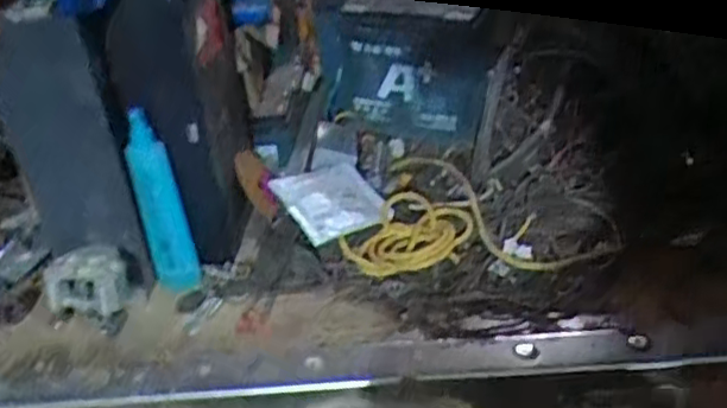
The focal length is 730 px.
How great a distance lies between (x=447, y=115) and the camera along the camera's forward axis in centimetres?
86.8

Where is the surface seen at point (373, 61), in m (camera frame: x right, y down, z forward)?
(0.013, -0.179, 0.916)

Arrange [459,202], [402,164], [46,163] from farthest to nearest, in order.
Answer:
[402,164] → [459,202] → [46,163]

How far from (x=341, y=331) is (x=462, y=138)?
31.7 centimetres

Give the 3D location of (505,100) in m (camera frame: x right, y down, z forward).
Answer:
(0.177, -0.130, 0.916)

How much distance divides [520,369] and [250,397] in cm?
24.2

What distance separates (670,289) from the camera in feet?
2.331

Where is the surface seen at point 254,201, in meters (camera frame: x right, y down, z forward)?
(-0.125, -0.003, 0.841)

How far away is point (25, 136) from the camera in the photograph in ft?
2.366

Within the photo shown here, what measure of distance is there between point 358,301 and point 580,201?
0.876 feet

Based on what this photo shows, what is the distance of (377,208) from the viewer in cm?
83.1

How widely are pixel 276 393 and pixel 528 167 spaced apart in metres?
0.400

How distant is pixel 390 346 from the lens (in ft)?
2.218

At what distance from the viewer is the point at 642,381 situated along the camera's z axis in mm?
644

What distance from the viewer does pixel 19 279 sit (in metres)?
0.807

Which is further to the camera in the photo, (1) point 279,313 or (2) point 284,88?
(2) point 284,88

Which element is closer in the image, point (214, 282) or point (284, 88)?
point (214, 282)

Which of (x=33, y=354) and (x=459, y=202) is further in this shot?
(x=459, y=202)

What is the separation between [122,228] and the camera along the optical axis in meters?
0.772

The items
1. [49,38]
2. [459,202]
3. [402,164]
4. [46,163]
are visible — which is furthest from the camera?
[402,164]

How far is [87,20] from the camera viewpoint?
661 millimetres

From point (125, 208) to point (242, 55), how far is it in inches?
9.71

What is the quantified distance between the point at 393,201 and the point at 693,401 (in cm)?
35.9
